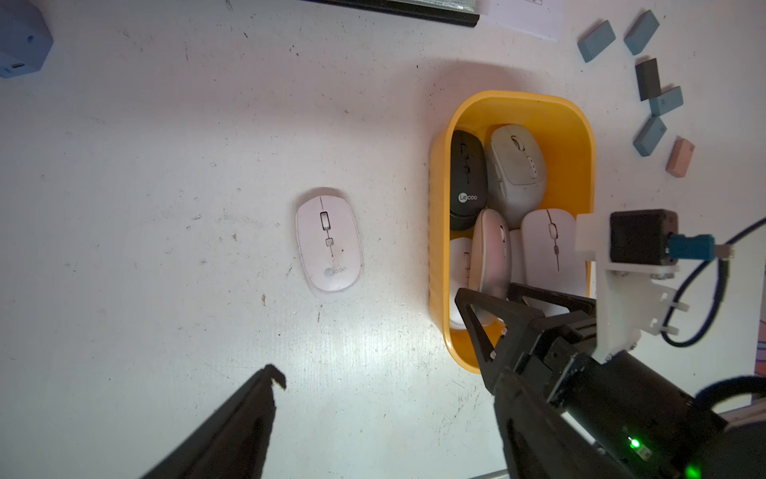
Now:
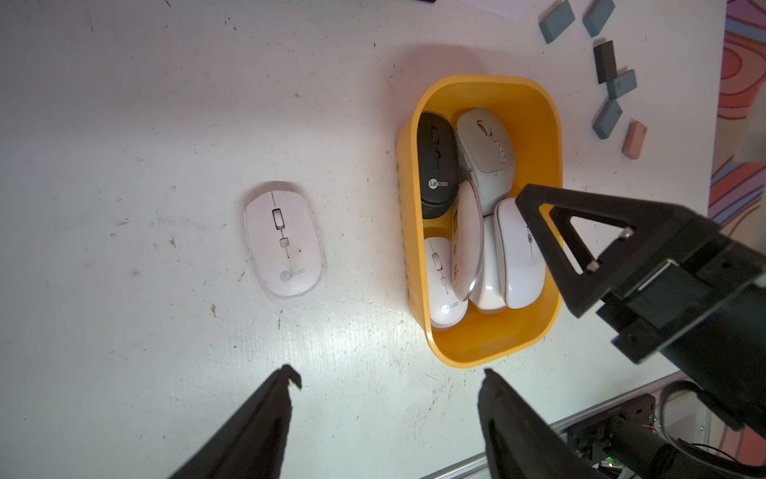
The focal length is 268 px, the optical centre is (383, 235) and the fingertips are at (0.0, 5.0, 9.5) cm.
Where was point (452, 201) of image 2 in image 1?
[478, 216]
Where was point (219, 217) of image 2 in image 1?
[274, 217]
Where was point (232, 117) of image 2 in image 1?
[291, 130]
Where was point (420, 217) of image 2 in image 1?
[447, 228]
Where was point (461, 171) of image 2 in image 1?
[489, 188]
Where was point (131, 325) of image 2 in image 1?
[196, 307]
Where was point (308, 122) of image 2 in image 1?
[354, 135]
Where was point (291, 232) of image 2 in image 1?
[335, 233]
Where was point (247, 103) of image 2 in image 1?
[304, 118]
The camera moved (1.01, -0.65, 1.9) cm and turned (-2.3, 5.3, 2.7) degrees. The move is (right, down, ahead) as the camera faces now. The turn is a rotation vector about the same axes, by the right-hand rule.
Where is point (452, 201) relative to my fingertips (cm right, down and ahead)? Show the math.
Match in image 1: (478, 216)
Lens distortion: small
Corrected for the turn = (478, 216) rotated by (2.3, -5.3, -2.7) degrees = (450, 202)
Parallax in x = 450 - 452 = -2 px, too small to triangulate
Depth by eye: about 27.6 cm
Right of the camera: about 7.1 cm
Down from the camera: about -3.3 cm
From the fingertips = (right, down, depth) - fingertips = (7.1, -3.3, 27.6) - (0.0, 5.0, 9.5) = (7.1, -8.3, 18.1) cm
Is that point where the fingertips would close? no
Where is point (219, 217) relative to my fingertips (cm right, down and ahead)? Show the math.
Match in image 1: (274, 217)
Lens distortion: small
Corrected for the turn = (274, 217) rotated by (2.3, -5.3, -2.7) degrees = (242, 211)
Parallax in x = 242 - 219 = 23 px
Pixels from centre = 242 - 383 = -141 px
Depth = (focal length * move right - pixels from centre * move ahead) / parallax = (268 * 1.01 - (-141) * 1.9) / 23 = (270.68 - (-267.9)) / 23 = 538.58 / 23 = 23.4 cm
Right of the camera = (x - centre x) * depth / focal length = (219 - 383) * 23.4 / 268 = -14.3 cm
Down from the camera = (y - centre y) * depth / focal length = (217 - 235) * 23.4 / 268 = -1.6 cm
From the fingertips = (right, down, depth) - fingertips = (-14.3, -1.6, 23.4) - (0.0, 5.0, 9.5) = (-14.3, -6.6, 13.9) cm
Is that point where the fingertips would close? no
